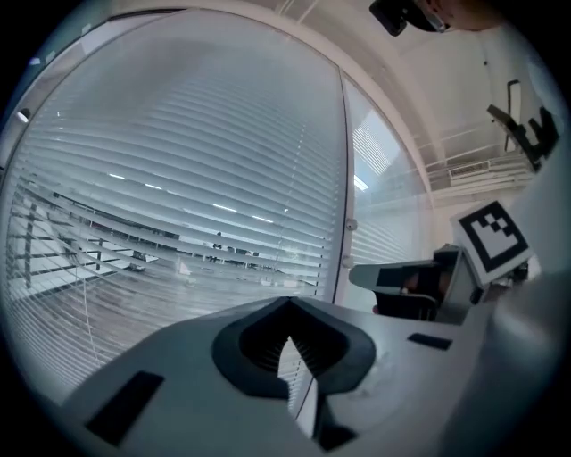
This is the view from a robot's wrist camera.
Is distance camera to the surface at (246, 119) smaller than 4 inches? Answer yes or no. no
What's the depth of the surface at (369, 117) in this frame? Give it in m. The camera is 0.641 meters from the surface at (369, 117).
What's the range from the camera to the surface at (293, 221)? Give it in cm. Looks like 29.6 centimeters.
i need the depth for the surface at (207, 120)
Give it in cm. Close to 21.3 centimeters.
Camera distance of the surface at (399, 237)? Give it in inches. 24.5 inches, roughly.
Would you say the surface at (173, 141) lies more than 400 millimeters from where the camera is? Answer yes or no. no
